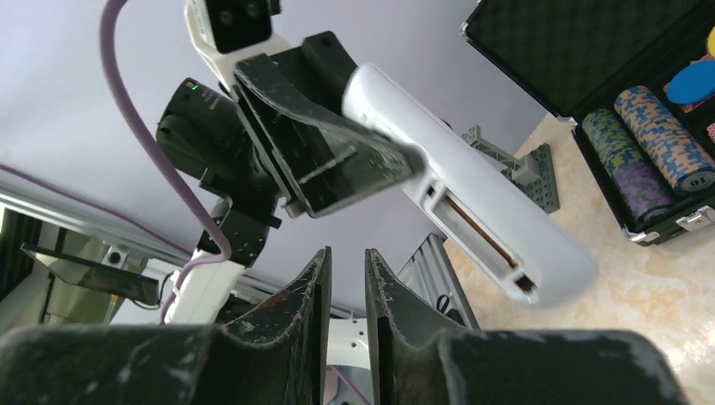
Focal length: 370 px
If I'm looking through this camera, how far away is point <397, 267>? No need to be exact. Point <397, 267> sits 86cm from the camera.
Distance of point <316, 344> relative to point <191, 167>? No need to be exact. The 3D distance between point <191, 167> and point <316, 344> comes to 26cm.
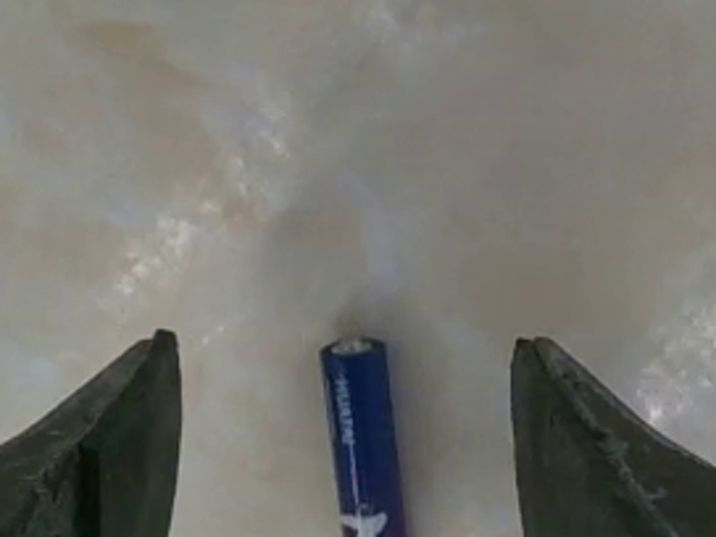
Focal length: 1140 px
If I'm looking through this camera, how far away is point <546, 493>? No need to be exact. Point <546, 493> sits 13cm from the camera.
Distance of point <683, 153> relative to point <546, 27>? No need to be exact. The 3D distance between point <546, 27> and point <683, 153> comes to 3cm.
